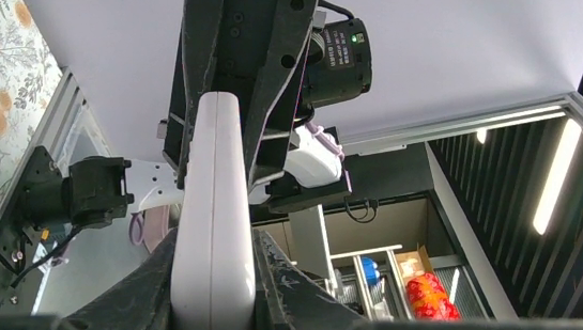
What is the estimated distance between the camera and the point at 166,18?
30.24 inches

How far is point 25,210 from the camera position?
0.562 m

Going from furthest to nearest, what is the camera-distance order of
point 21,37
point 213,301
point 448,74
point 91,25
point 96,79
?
point 448,74
point 96,79
point 91,25
point 21,37
point 213,301

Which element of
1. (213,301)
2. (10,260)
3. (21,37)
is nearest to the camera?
(213,301)

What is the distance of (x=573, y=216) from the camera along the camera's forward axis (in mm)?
3391

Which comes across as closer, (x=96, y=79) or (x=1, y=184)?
(x=1, y=184)

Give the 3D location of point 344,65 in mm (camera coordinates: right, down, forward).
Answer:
(37, -71, 340)

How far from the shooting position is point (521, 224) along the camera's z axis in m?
4.113

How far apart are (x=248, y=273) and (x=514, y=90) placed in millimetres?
989

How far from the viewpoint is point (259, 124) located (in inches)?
8.38

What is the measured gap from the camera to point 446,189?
4966 mm

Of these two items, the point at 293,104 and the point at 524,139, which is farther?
the point at 524,139

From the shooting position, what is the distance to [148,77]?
32.89 inches

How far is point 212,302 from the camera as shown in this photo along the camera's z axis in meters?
0.083

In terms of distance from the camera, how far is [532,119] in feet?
3.306

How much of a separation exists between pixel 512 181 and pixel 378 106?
3.574 metres

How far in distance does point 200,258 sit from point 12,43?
697mm

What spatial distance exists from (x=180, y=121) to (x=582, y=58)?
0.918 m

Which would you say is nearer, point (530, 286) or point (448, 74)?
point (448, 74)

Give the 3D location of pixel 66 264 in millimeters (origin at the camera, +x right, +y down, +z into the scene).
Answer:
(-342, 152, 657)

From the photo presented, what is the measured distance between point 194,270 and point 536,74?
99.8cm

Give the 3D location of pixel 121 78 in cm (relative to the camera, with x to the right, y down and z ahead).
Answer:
(-31.8, -16.2, 82.9)

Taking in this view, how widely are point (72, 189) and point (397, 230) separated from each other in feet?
14.383
